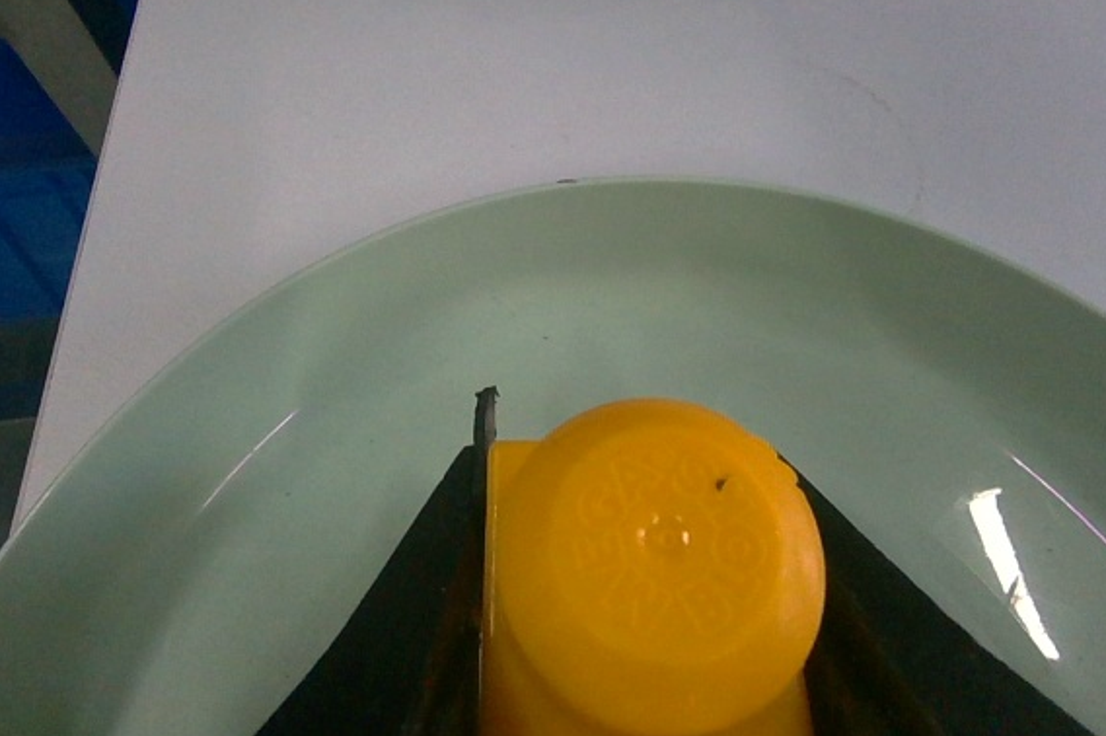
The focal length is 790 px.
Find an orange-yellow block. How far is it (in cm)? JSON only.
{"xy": [653, 600], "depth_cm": 6.6}
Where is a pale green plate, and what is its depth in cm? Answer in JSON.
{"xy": [294, 405], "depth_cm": 12.5}
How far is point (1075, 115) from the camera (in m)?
0.166
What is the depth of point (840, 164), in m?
0.161
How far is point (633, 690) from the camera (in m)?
0.064
